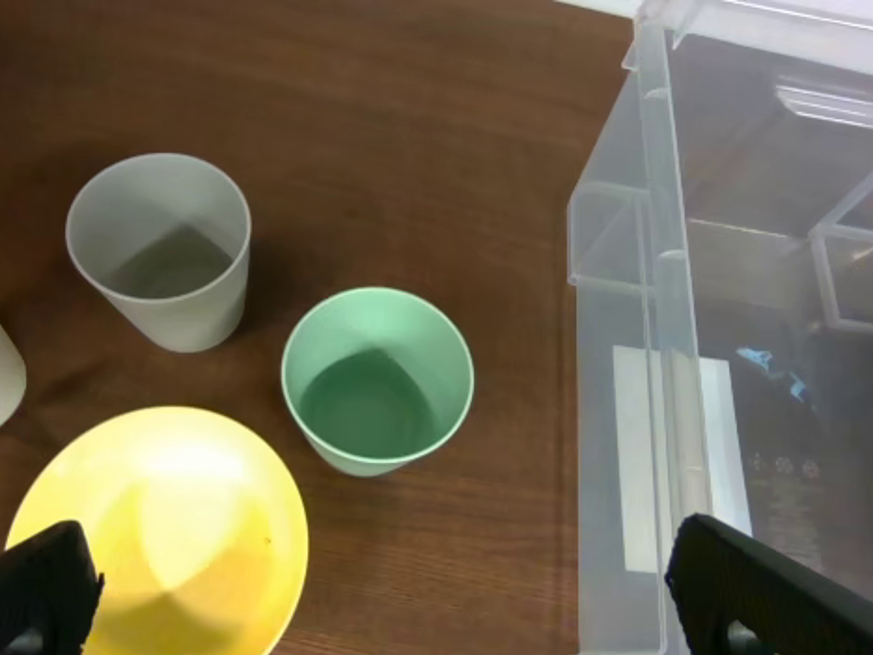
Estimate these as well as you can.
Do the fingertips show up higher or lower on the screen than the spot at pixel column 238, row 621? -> Higher.
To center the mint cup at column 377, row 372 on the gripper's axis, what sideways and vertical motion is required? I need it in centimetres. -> Left: 1 cm, then down: 9 cm.
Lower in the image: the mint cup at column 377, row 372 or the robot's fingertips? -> The robot's fingertips.
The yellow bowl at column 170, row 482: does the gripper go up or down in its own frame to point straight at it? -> Down.
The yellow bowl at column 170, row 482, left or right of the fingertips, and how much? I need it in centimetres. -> Left: 11 cm.
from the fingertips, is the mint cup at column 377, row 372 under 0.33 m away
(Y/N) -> Y.
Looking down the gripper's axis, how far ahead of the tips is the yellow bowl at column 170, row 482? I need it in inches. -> 6 in.
